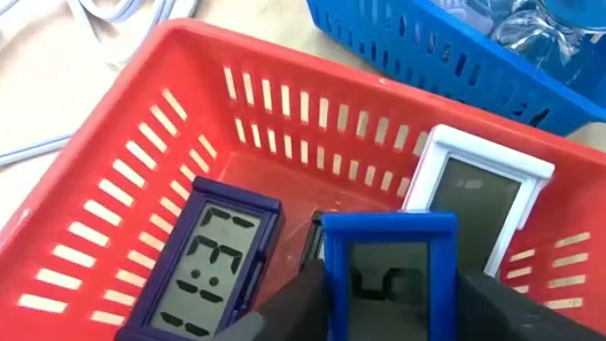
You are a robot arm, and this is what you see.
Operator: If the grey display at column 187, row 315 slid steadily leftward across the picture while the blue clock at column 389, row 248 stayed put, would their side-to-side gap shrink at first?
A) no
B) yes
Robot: A
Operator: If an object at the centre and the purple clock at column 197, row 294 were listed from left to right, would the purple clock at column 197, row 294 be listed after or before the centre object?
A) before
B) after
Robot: A
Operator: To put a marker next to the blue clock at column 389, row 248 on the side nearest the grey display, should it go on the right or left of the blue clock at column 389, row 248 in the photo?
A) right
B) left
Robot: B
